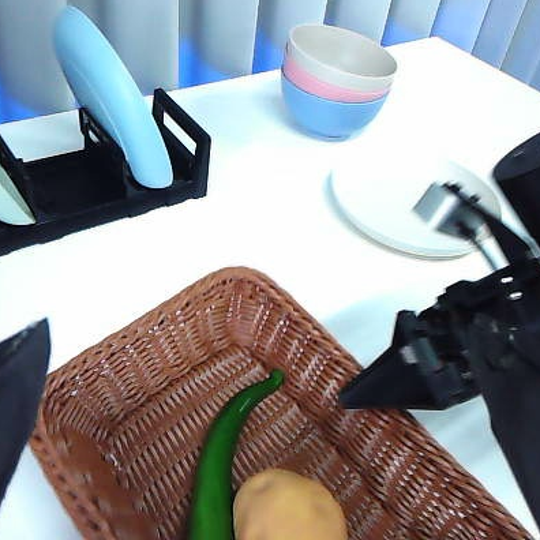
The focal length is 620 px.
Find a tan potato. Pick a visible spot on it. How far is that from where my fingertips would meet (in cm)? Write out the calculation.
Where the fingertips would meet: pixel (262, 338), depth ≈ 13.3 cm
Tan potato: pixel (281, 505), depth ≈ 37.1 cm
Forward = object depth - fingertip depth = 37.1 - 13.3 = 23.8 cm
Right of the fingertips ≈ 1.1 cm
Down from the fingertips ≈ 14.7 cm
Total distance = √(forward² + right² + down²) = √(23.8² + 1.1² + 14.7²) = 28.0 cm
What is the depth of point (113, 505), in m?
0.09
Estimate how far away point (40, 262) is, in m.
0.60
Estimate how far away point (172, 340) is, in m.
0.48
